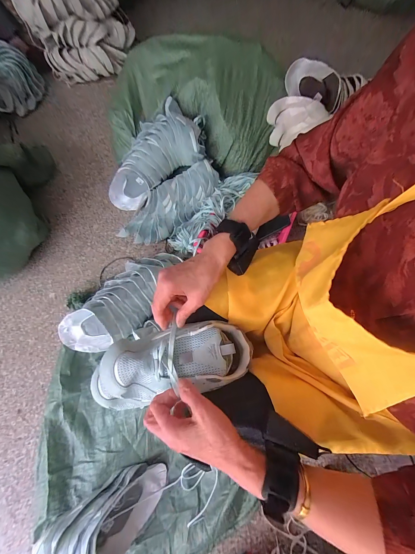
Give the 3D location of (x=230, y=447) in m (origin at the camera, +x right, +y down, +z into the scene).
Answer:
(0.027, 0.189, 0.230)

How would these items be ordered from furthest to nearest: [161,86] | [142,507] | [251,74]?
[161,86] > [251,74] > [142,507]

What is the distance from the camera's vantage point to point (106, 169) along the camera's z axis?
1063mm

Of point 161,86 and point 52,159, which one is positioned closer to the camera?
point 161,86

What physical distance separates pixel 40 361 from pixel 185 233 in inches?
27.12

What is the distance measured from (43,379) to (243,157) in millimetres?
1071

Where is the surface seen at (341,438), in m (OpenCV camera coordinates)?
(0.194, 0.232, 0.289)

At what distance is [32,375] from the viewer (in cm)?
77.8

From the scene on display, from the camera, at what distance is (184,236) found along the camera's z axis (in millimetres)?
844

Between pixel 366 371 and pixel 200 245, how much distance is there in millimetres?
646

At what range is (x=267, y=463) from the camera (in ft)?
0.73

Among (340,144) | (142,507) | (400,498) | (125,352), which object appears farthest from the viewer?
(142,507)

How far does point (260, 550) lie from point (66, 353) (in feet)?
2.79

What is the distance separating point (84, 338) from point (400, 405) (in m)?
0.86

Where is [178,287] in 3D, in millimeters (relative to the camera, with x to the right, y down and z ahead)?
(-41, 17, 331)

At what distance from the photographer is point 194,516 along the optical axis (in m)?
0.60

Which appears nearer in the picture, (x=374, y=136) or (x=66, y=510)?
(x=374, y=136)

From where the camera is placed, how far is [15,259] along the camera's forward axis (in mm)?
854

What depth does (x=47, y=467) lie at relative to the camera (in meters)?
0.64

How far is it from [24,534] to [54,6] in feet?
5.46

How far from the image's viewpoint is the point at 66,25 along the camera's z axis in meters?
0.85

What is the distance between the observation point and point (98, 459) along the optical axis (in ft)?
2.20

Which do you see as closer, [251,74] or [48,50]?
[251,74]
